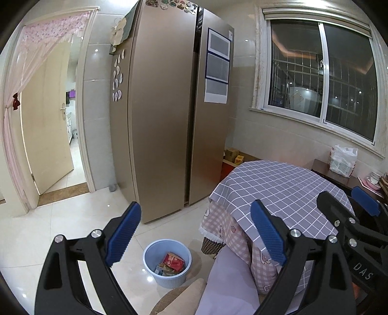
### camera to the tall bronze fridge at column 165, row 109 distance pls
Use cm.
About 87.0 cm from the camera.

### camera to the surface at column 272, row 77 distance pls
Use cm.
About 135.3 cm from the camera.

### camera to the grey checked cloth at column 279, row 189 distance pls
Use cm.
About 45.5 cm from the camera.

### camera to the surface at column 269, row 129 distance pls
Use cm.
About 141.1 cm from the camera.

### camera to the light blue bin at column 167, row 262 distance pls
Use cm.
About 70.4 cm from the camera.

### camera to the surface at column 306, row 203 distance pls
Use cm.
About 37.5 cm from the camera.

